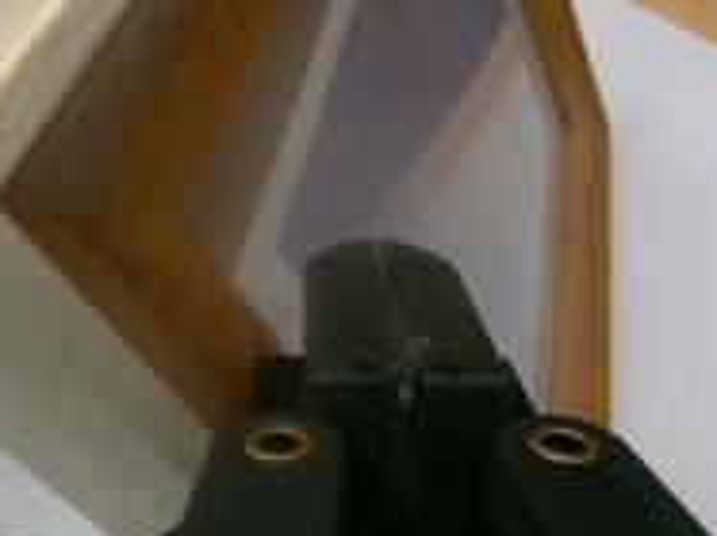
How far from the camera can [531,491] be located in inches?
2.65

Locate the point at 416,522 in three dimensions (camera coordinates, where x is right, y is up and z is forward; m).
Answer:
(0.005, -0.024, 0.079)

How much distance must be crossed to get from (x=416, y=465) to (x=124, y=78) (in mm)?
47

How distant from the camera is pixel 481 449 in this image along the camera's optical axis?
79 millimetres

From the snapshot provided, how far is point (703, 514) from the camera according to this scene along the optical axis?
0.238 metres

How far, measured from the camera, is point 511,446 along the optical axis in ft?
0.240

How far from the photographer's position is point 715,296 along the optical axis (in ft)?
0.956

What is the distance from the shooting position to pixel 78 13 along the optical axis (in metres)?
0.077

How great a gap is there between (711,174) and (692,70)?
0.228 ft

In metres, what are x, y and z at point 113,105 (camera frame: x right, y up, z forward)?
(-0.024, 0.016, 0.080)

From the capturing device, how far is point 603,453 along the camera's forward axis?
7.2cm

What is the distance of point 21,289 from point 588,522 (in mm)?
49

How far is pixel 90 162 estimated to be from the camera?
0.076 metres

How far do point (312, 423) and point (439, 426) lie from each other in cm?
1.2

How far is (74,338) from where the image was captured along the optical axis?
7.4 cm

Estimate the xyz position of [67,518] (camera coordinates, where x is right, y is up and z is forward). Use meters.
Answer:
(-0.087, -0.075, 0.240)
